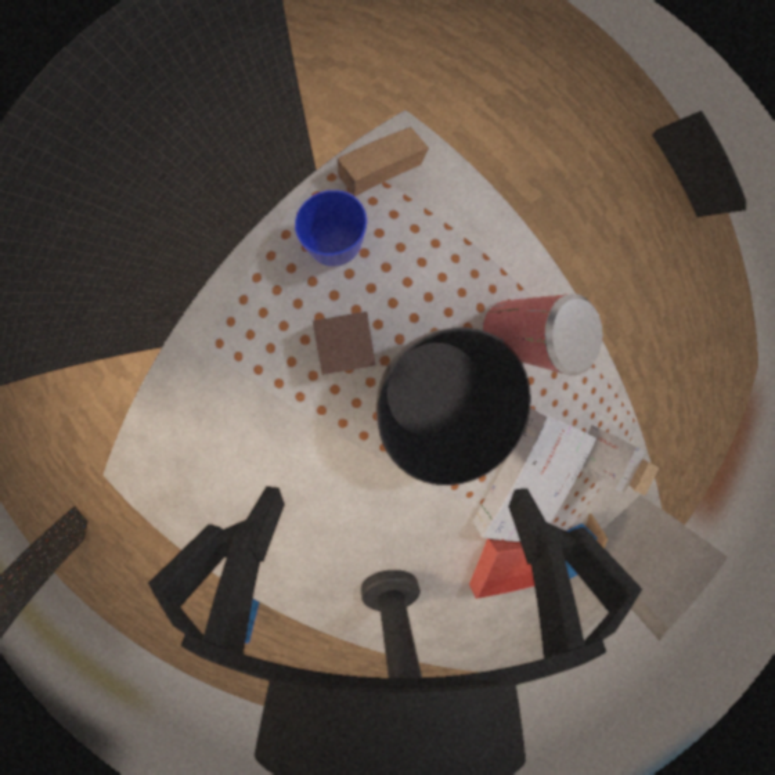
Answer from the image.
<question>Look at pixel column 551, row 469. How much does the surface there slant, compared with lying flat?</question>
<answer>0°</answer>
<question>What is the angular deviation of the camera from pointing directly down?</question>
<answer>14°</answer>
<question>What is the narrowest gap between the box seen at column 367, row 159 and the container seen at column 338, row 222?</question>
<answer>2.5 centimeters</answer>
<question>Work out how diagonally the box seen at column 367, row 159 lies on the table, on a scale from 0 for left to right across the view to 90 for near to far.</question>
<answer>33°</answer>
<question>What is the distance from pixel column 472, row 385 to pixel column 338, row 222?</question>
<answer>22.8 centimeters</answer>
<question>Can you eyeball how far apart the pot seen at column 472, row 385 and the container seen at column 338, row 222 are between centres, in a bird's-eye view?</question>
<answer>19.2 centimeters</answer>
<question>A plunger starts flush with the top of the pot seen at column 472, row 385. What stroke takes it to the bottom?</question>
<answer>7.8 centimeters</answer>
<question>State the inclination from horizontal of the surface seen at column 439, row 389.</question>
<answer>0°</answer>
